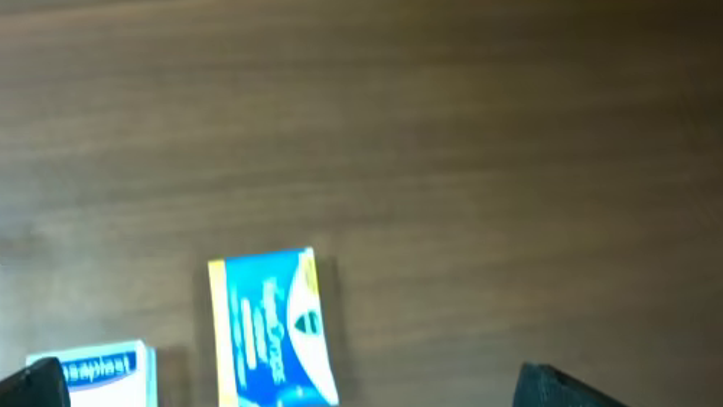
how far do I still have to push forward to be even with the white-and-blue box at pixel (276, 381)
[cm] 17.1 cm
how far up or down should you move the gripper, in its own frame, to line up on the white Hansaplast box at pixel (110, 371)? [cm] down: 15.5 cm
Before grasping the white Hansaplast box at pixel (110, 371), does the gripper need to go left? yep
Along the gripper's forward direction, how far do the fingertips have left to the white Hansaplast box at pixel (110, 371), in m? 0.166 m
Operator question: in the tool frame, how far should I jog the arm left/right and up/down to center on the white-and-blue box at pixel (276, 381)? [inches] left: 0.8 in, then down: 6.6 in
